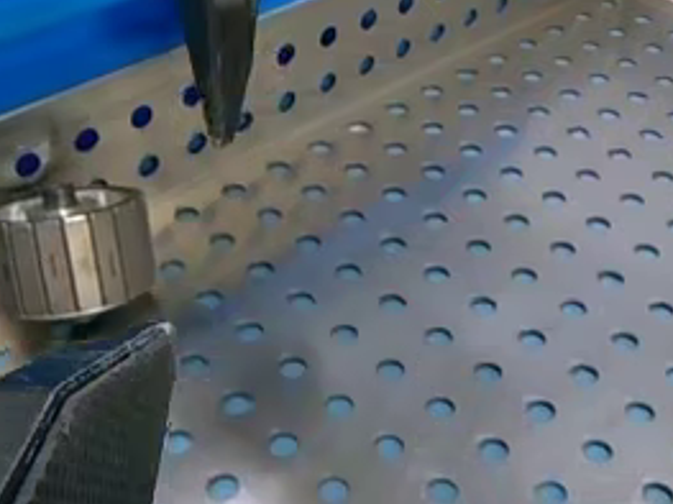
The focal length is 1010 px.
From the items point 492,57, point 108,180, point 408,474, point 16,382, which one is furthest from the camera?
point 492,57

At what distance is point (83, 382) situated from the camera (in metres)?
0.083

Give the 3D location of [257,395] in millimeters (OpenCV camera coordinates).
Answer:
(-16, 30, 209)

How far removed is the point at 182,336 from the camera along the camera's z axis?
223 millimetres

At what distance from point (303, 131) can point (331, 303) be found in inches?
2.56

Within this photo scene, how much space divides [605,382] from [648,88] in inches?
5.04

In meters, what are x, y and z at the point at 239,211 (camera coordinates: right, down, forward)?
(-0.024, -0.010, 0.254)

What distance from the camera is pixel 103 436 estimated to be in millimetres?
83

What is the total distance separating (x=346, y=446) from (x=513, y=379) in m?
0.040

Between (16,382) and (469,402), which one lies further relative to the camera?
(469,402)

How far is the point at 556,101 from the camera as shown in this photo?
0.979ft

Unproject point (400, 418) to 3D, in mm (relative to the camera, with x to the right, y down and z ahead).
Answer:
(13, 34, 205)

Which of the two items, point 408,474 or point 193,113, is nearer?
point 408,474

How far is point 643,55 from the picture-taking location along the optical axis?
321 millimetres

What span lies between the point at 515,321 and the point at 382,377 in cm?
3.6

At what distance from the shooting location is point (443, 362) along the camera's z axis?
0.217 metres

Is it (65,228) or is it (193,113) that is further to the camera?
(193,113)

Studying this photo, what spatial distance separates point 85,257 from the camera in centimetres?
20.9

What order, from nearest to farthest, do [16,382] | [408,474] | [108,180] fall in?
[16,382]
[408,474]
[108,180]

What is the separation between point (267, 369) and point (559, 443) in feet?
0.207

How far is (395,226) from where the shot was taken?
0.252 m

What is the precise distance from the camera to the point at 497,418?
0.672 ft

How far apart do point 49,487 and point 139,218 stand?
150 mm
